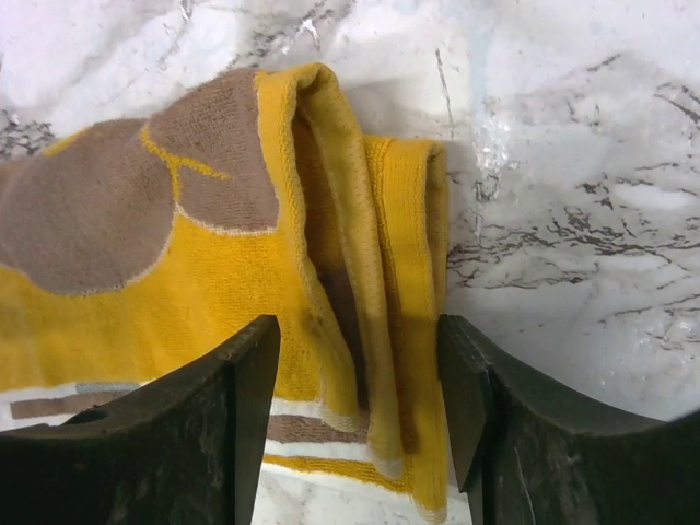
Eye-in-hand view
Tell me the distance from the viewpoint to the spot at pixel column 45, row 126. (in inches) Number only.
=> 9.6
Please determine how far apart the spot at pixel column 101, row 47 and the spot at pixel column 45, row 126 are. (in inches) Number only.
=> 2.3
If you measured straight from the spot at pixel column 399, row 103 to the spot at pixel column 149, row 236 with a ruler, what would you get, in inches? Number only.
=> 4.3
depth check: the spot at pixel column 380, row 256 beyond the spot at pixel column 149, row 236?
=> No
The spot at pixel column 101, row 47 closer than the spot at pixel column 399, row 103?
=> No
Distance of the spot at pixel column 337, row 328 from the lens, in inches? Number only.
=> 5.9
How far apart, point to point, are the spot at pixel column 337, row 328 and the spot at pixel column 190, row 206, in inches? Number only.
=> 2.8
